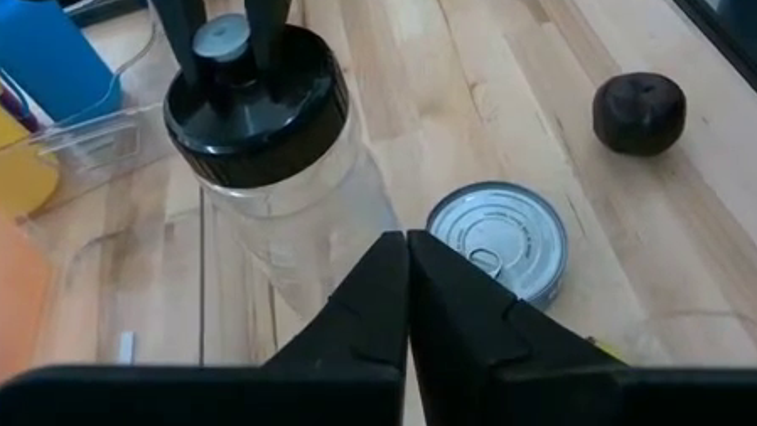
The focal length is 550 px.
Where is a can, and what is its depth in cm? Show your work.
Location: (496, 223)
Edge pixels: (454, 192), (563, 271)
Span in the image = √((563 - 454)² + (271 - 192)²) = 135 px
True span ≈ 8.1 cm
Distance = focal length × true span / span in the image = 550 × 8.1 / 135 = 33.0 cm
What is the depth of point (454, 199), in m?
0.351
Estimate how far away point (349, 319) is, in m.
0.069
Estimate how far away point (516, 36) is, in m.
0.470
